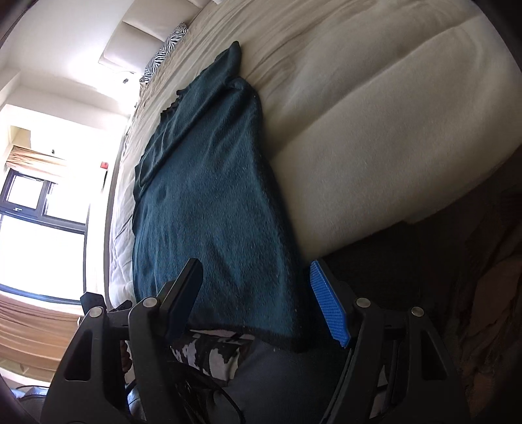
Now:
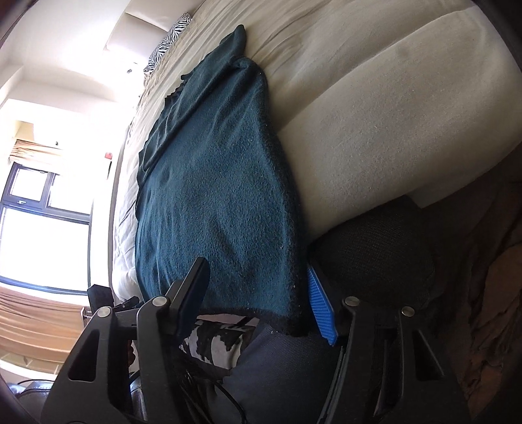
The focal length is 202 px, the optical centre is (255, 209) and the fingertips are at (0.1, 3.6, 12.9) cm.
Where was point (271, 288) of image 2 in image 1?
[267, 310]
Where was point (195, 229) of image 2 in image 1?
[192, 250]
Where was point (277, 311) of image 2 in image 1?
[274, 330]
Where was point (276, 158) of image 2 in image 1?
[270, 191]
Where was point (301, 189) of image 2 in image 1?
[294, 222]
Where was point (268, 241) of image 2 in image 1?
[262, 268]
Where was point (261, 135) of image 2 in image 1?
[255, 166]
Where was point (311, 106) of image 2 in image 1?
[303, 136]
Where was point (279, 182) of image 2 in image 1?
[273, 215]
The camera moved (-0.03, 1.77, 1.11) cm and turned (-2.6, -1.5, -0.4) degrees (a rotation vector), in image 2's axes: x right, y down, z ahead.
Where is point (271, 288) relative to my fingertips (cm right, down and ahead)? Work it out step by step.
Same point in image 1: (267, 310)
Lens distortion: too large to triangulate
Depth by eye ≈ 15.5 cm
Right of the camera ≈ 1.3 cm
Down from the camera ≈ 6.5 cm
From the fingertips = (right, down, depth) - fingertips = (1.3, 6.5, 15.5) - (0.1, 3.6, 12.9) = (1.2, 2.9, 2.6) cm
If I closed now, would that point be between the fingertips? no
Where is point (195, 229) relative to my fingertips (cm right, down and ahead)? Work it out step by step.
Same point in image 1: (192, 250)
Lens distortion: too large to triangulate
Depth by eye ≈ 26.0 cm
Right of the camera ≈ -8.0 cm
Down from the camera ≈ 2.7 cm
From the fingertips = (right, down, depth) - fingertips = (-8.0, 2.7, 26.0) - (0.1, 3.6, 12.9) = (-8.1, -0.9, 13.1) cm
If I closed now, would that point be between the fingertips? no
